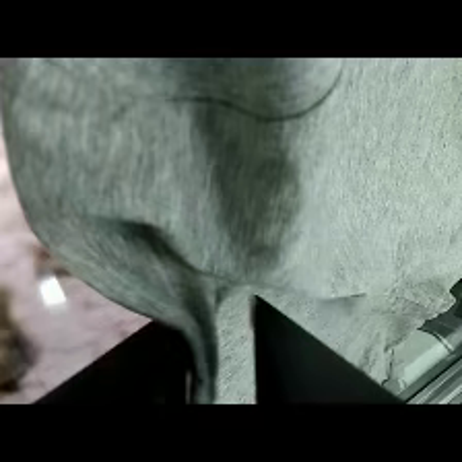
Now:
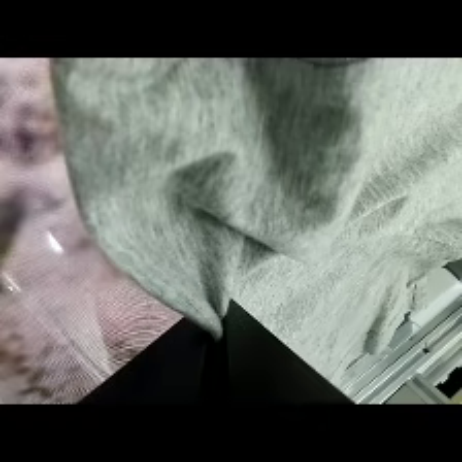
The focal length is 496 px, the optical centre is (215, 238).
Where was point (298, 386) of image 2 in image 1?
on the gripper
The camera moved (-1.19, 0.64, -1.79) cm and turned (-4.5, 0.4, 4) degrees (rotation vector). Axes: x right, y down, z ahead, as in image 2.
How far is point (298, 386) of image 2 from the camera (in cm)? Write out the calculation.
Match in image 1: it moves with the camera, so can't triangulate
Estimated depth: about 11.2 cm
